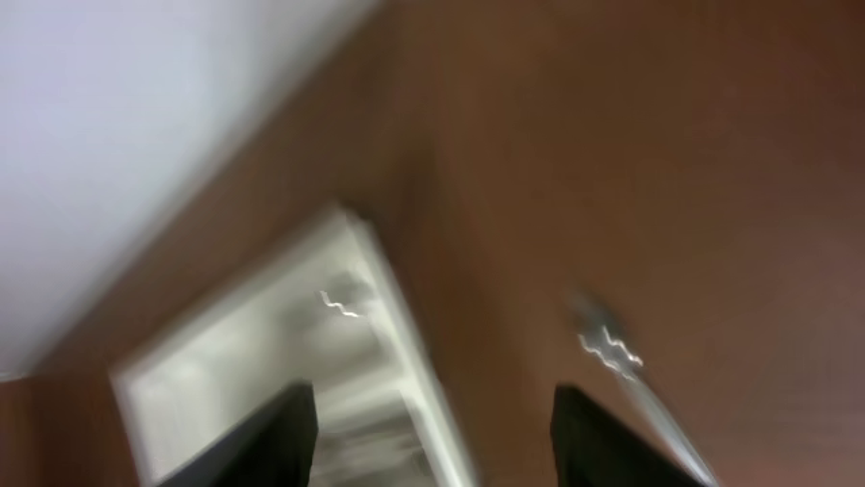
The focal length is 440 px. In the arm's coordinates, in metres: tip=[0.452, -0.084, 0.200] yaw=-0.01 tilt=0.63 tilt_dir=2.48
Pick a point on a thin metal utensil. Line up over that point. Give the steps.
Thin metal utensil: pixel (602, 338)
Where the gripper would land: (596, 282)
Error right in the picture ≈ 0.004 m
Error up in the picture ≈ -0.036 m
Picture right, in the arm's axes = (cos(yaw), sin(yaw)) = (cos(-0.01), sin(-0.01)) = (1.000, -0.010)
Picture up, in the arm's axes = (-sin(yaw), cos(yaw)) = (0.010, 1.000)
Move = error right · picture right + error up · picture up = 0.004 · (1.000, -0.010) + (-0.036) · (0.010, 1.000) = (0.004, -0.036) m
Goal = tip + move = (0.452, -0.084) + (0.004, -0.036) = (0.456, -0.120) m
Distance to move = √(0.004² + (-0.036)²) = 0.036 m
Already lined up (within 0.02 m)? 0.036 ≥ 0.02, so no
